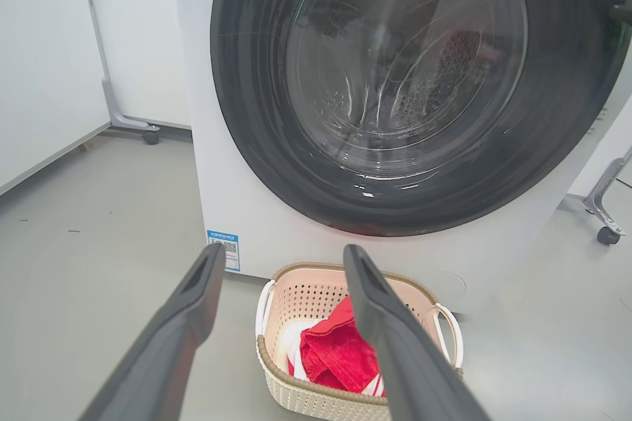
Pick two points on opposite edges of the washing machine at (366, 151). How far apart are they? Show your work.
True size ≈ 57.0 cm
Edges: (194, 151), (592, 151)
Size in pixels = 592 − 194 = 398 px
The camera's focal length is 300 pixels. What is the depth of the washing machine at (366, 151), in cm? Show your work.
Distance = focal length × true size / size in pixels = 300 × 57.0 / 398 = 43.0 cm
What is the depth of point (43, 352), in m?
0.50
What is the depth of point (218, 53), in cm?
36.7
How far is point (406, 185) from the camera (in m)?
0.43
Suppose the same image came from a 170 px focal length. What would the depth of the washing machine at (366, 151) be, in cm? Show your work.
Distance = focal length × true size / size in pixels = 170 × 57.0 / 398 = 24.3 cm
